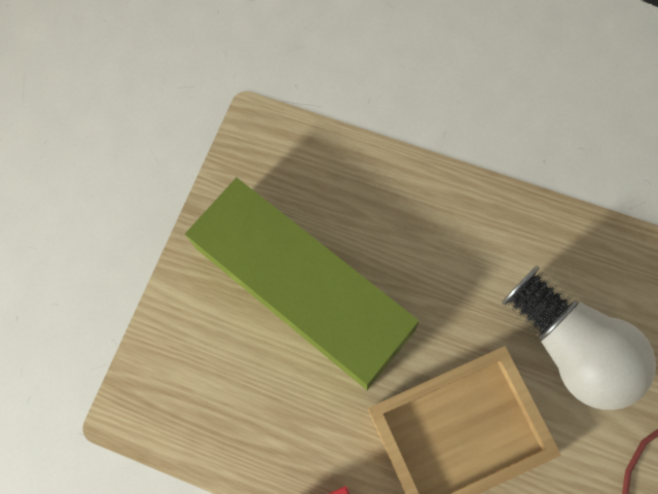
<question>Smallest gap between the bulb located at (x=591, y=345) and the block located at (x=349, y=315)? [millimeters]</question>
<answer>About 41 mm.</answer>
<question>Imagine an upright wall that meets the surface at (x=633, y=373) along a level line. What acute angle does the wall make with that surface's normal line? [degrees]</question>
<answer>About 26 degrees.</answer>
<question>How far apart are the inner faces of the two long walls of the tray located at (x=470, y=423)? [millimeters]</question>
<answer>About 45 mm.</answer>
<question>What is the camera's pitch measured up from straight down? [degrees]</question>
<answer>About 17 degrees.</answer>
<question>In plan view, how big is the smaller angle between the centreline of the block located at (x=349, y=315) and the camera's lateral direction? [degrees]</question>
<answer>About 40 degrees.</answer>
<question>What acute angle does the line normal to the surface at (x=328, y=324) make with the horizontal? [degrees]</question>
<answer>About 90 degrees.</answer>
